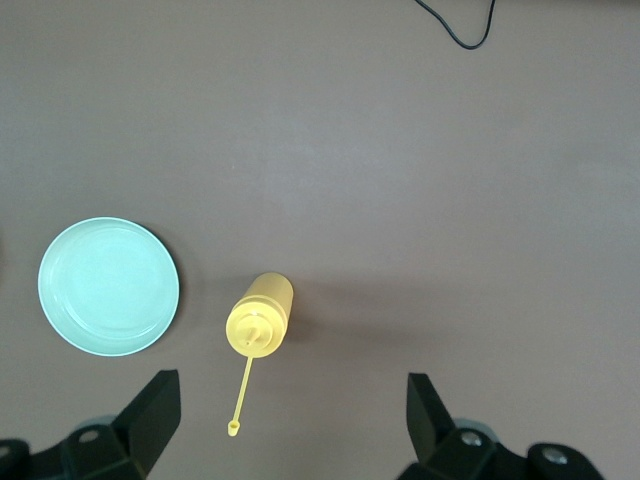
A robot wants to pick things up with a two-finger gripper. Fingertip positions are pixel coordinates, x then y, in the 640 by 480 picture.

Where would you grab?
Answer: [[226, 302], [291, 341]]

